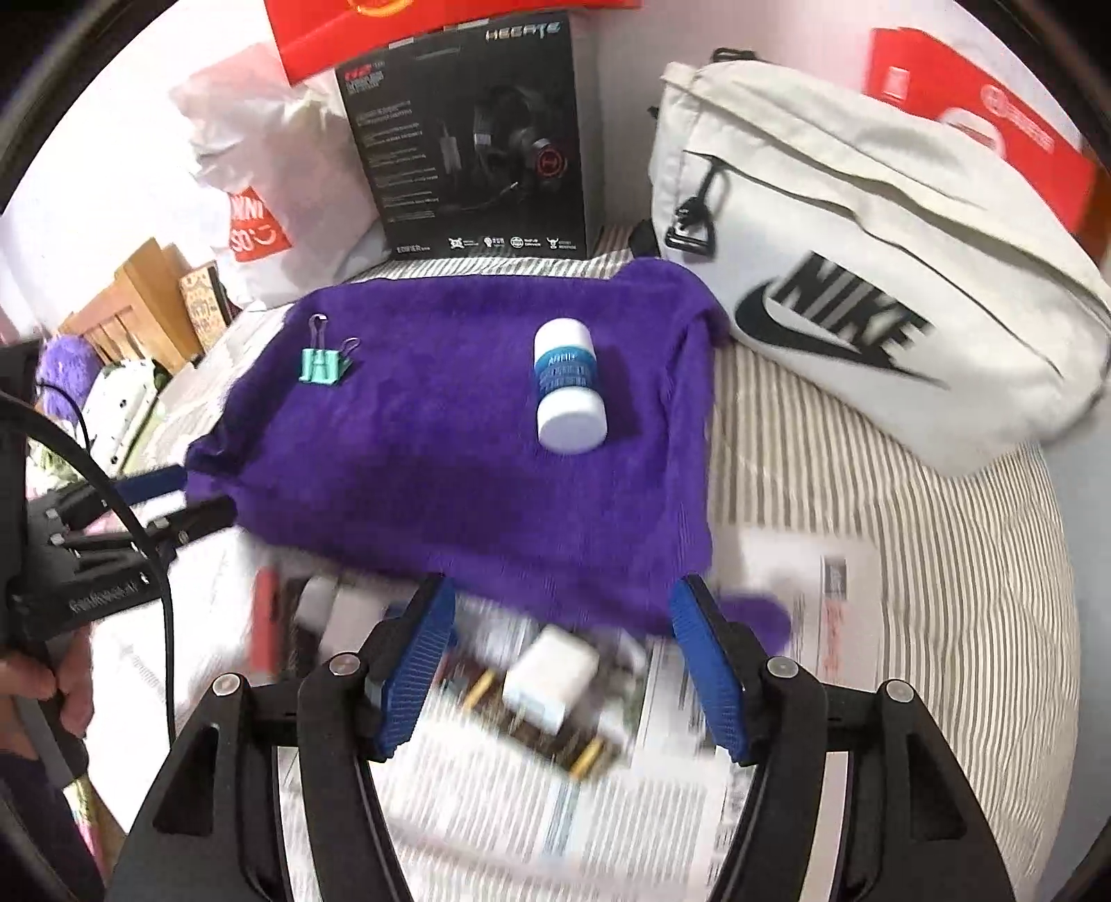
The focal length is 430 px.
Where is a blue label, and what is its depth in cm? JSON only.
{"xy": [564, 368], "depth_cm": 22.4}
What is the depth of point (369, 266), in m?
0.388
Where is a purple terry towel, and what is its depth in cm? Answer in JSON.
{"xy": [410, 467], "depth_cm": 24.0}
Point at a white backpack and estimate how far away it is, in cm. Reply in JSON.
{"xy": [866, 245], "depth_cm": 16.7}
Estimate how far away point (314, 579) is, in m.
0.188
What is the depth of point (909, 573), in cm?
17.9
